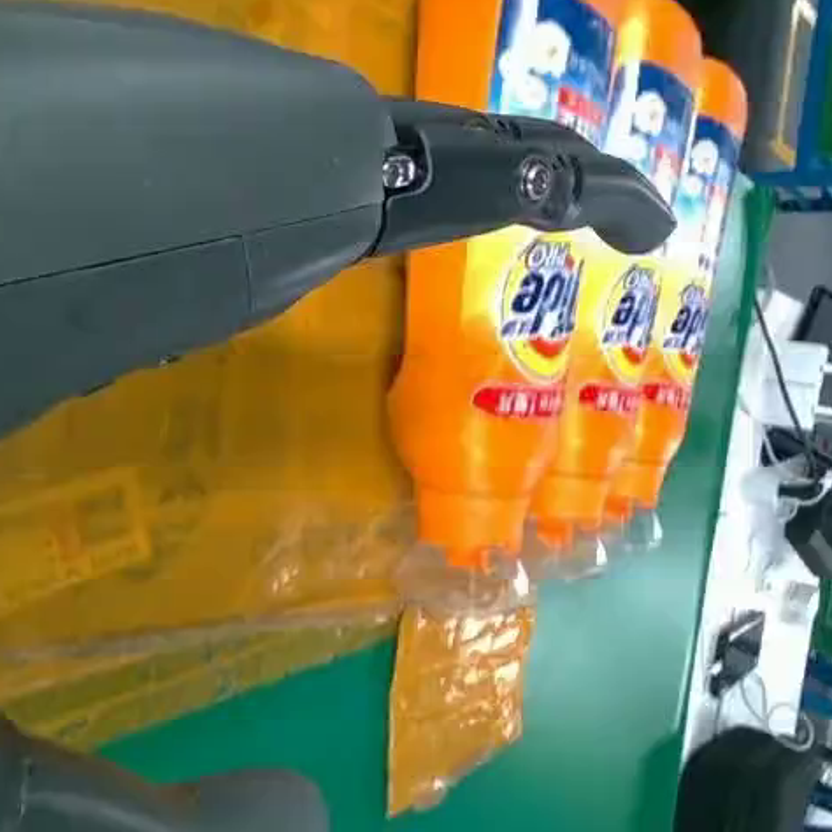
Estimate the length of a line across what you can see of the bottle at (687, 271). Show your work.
Real size ≈ 26.3 cm
Edges: (629, 548), (730, 69)
Apparent size = √((730 - 629)² + (548 - 69)²) = 490 px
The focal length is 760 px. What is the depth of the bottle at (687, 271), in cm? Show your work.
Distance = focal length × real size / apparent size = 760 × 26.3 / 490 = 40.8 cm
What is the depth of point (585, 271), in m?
0.324
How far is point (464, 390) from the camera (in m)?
0.300
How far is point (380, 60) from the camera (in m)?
0.302
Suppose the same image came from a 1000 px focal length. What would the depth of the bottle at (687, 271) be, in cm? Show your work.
Distance = focal length × real size / apparent size = 1000 × 26.3 / 490 = 53.7 cm
